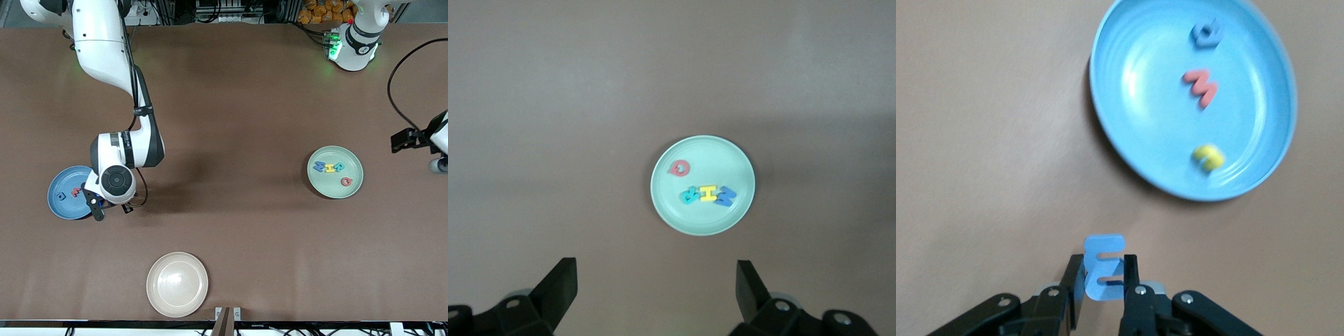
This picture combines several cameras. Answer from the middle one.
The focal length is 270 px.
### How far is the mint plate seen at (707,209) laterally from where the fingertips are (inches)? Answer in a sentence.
The side offset from the fingertips to the mint plate seen at (707,209) works out to 3.0 inches right.

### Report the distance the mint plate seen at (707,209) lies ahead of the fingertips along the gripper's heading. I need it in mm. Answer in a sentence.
The mint plate seen at (707,209) lies ahead of the gripper tips, along the gripper axis, by 385 millimeters.

